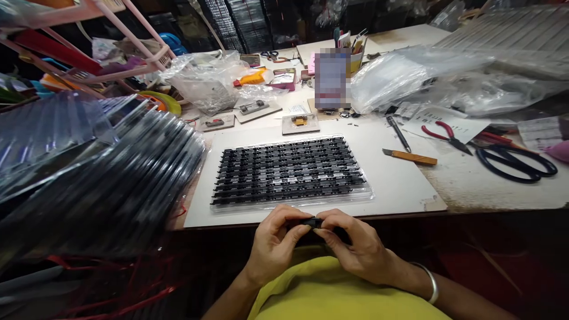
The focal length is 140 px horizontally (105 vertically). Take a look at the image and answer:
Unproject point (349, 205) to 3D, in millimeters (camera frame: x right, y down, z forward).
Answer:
(113, 117, 266)

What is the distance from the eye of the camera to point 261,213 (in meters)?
0.271

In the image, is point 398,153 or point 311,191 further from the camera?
point 398,153

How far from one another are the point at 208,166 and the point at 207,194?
9.8 centimetres

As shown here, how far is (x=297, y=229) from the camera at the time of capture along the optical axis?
191 millimetres

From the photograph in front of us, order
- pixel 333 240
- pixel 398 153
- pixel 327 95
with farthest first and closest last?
pixel 327 95 > pixel 398 153 > pixel 333 240

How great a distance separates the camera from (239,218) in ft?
0.892

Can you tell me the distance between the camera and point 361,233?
0.505ft

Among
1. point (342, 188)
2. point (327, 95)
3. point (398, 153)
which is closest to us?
point (342, 188)

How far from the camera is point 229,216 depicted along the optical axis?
0.912 ft

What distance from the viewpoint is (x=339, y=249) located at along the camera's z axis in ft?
0.575

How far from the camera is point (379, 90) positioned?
0.371 meters

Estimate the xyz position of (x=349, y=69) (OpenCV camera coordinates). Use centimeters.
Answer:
(14.4, -29.2, 33.9)

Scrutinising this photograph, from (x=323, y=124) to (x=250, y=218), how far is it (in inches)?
14.09

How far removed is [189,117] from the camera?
517 millimetres

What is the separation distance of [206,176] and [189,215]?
11.0 cm

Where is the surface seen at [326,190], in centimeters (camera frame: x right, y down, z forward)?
(6.9, 8.0, 26.4)

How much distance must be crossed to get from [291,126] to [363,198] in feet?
0.987

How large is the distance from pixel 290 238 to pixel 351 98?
1.605ft

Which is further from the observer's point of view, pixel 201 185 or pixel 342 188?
pixel 201 185

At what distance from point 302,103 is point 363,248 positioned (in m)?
0.525

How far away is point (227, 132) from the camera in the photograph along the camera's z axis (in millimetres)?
439

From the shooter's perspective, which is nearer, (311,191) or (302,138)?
(311,191)
